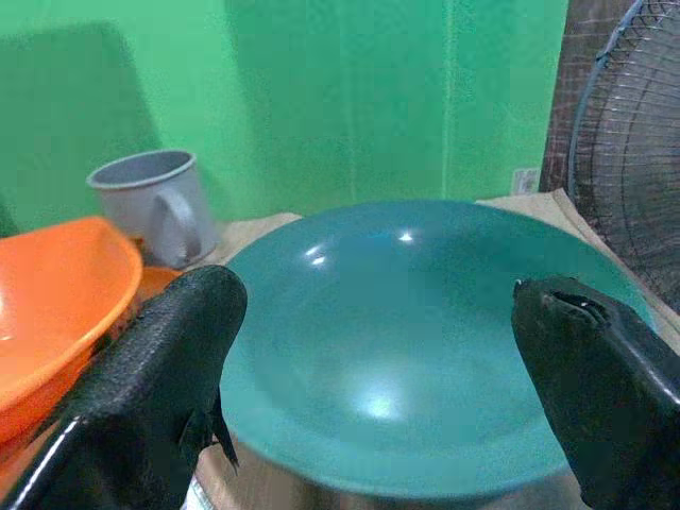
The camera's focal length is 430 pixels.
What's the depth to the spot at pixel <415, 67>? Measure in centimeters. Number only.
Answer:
33.2
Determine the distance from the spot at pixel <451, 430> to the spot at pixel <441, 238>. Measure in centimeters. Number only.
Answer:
15.5
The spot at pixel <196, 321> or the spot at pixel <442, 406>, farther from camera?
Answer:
spot at pixel <442, 406>
